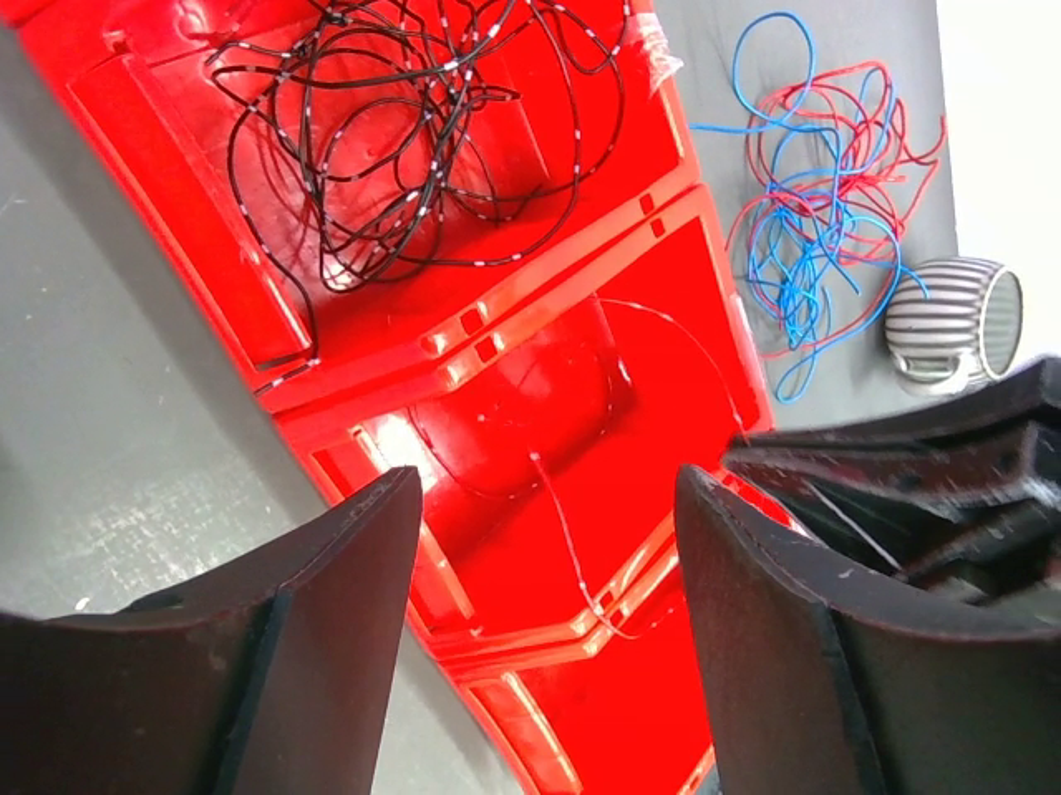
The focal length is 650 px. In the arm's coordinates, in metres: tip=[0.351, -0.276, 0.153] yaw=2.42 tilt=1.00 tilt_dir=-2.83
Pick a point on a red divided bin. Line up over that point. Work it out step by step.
Red divided bin: pixel (126, 67)
Spot straight below the gripper: (383, 443)
Offset right in the picture ≈ -0.071 m
Offset up in the picture ≈ 0.104 m
Picture right, in the arm's axes = (cos(yaw), sin(yaw)) = (cos(2.42), sin(2.42)) = (-0.751, 0.661)
Picture up, in the arm's axes = (-sin(yaw), cos(yaw)) = (-0.661, -0.751)
Move = offset right × picture right + offset up × picture up = -0.071 × (-0.751, 0.661) + 0.104 × (-0.661, -0.751) = (-0.015, -0.125) m
Goal = tip + move = (0.351, -0.276) + (-0.015, -0.125) = (0.336, -0.401) m
Length of the move = √((-0.015)² + (-0.125)²) = 0.126 m
Lined up before moving (within 0.02 m)? 0.126 ≥ 0.02, so no
